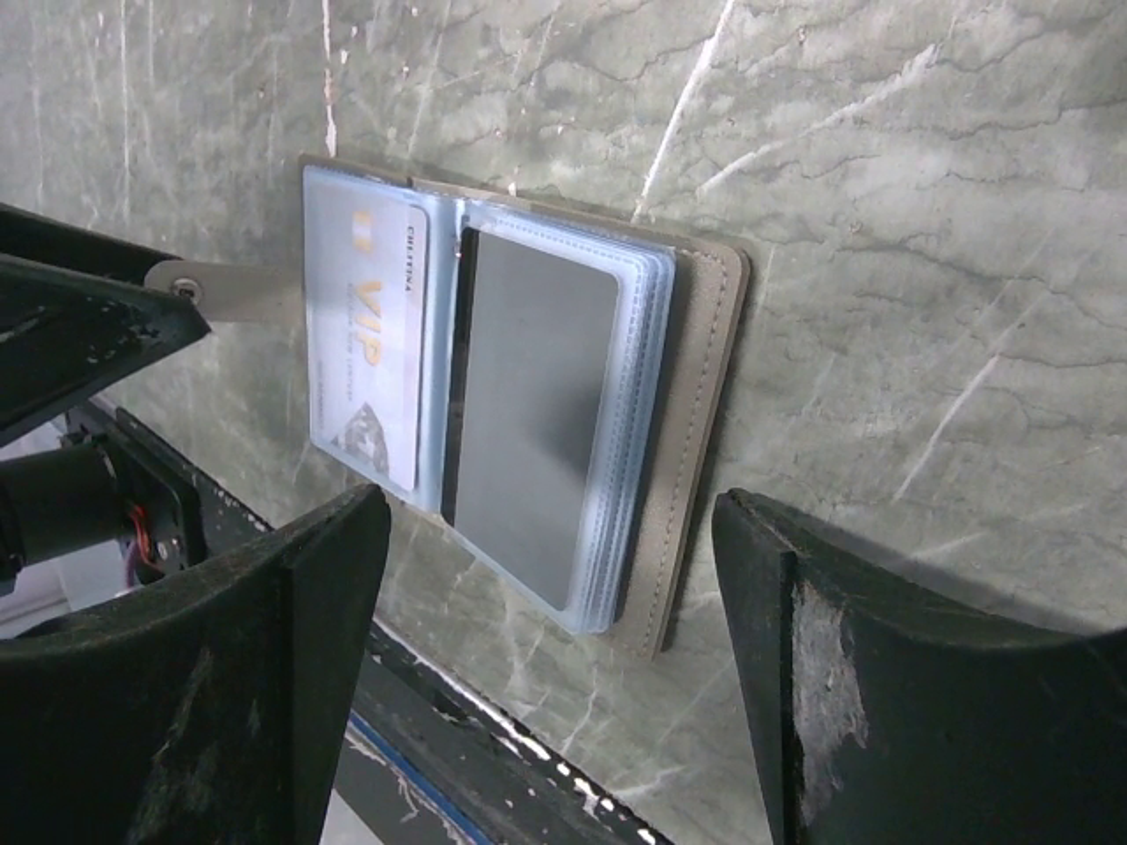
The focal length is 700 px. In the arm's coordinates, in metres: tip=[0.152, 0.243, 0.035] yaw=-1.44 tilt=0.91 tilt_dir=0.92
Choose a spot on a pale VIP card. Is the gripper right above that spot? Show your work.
Pale VIP card: pixel (365, 238)
Where the gripper would land: (596, 481)
Offset right in the picture: about -0.087 m
Offset up in the picture: about 0.051 m
Picture right, in the arm's axes = (cos(yaw), sin(yaw)) = (cos(-1.44), sin(-1.44)) = (0.130, -0.991)
Picture up, in the arm's axes = (-sin(yaw), cos(yaw)) = (0.991, 0.130)
Move = offset right * picture right + offset up * picture up = -0.087 * (0.130, -0.991) + 0.051 * (0.991, 0.130) = (0.039, 0.093) m
New position = tip + move = (0.152, 0.243) + (0.039, 0.093) = (0.191, 0.336) m
Length of the move = sqrt(0.039^2 + 0.093^2) = 0.101 m
Lined up (within 0.02 m)? 0.101 >= 0.02, so no
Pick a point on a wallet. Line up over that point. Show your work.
Wallet: pixel (518, 356)
Where the gripper would land: (596, 481)
Offset right in the picture: about -0.025 m
Offset up in the picture: about 0.024 m
Picture right, in the arm's axes = (cos(yaw), sin(yaw)) = (cos(-1.44), sin(-1.44)) = (0.130, -0.991)
Picture up, in the arm's axes = (-sin(yaw), cos(yaw)) = (0.991, 0.130)
Move = offset right * picture right + offset up * picture up = -0.025 * (0.130, -0.991) + 0.024 * (0.991, 0.130) = (0.021, 0.028) m
New position = tip + move = (0.152, 0.243) + (0.021, 0.028) = (0.173, 0.271) m
Length of the move = sqrt(0.021^2 + 0.028^2) = 0.035 m
Lined up already (within 0.02 m)? 0.035 >= 0.02, so no
